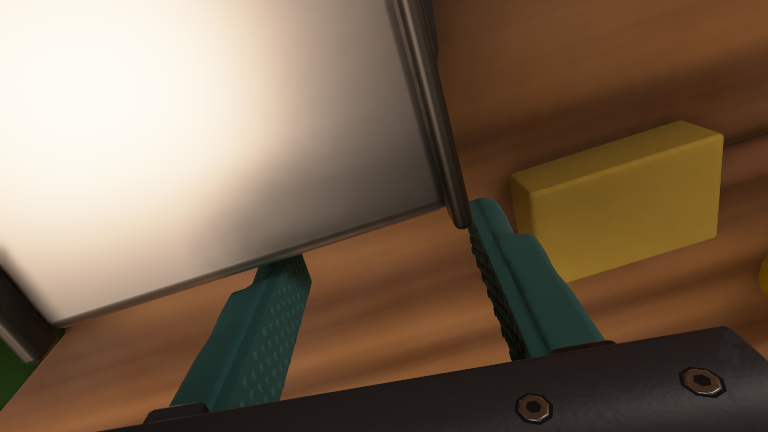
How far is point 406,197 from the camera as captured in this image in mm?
110

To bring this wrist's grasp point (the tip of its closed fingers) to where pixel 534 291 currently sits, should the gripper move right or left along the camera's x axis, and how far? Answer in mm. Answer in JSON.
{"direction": "right", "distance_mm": 33}

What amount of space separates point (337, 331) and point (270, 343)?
0.114 meters

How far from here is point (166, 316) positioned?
207mm

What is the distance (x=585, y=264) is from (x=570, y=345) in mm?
121

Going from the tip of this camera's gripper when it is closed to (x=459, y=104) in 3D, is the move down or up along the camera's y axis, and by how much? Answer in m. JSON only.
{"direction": "up", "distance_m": 0.056}

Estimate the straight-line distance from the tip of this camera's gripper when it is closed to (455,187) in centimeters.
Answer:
5.6

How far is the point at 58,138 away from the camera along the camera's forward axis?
3.76 inches

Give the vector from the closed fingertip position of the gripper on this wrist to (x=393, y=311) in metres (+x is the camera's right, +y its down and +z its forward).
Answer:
(0.005, 0.039, 0.067)

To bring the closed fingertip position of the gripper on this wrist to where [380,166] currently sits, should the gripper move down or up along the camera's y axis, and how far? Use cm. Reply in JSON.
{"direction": "up", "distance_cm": 2.2}

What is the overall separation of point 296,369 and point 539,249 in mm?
167

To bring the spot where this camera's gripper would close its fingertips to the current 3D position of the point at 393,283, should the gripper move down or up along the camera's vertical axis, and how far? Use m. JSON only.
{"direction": "down", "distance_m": 0.024}

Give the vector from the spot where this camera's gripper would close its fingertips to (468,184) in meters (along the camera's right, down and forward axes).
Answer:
(0.038, -0.024, 0.039)

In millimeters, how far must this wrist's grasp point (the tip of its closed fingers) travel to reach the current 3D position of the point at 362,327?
85

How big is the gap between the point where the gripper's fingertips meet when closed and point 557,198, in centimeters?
7.4

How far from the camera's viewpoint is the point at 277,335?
0.379 ft

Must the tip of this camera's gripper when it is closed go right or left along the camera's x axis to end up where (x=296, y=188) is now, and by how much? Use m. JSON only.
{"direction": "left", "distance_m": 0.022}

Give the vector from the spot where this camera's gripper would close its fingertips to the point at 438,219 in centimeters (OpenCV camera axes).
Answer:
(2.5, -0.8, 4.6)

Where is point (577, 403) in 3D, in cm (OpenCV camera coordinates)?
(2.5, 2.4, 5.4)

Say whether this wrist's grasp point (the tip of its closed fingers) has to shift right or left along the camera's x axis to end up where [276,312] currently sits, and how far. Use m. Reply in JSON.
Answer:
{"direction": "left", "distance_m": 0.030}
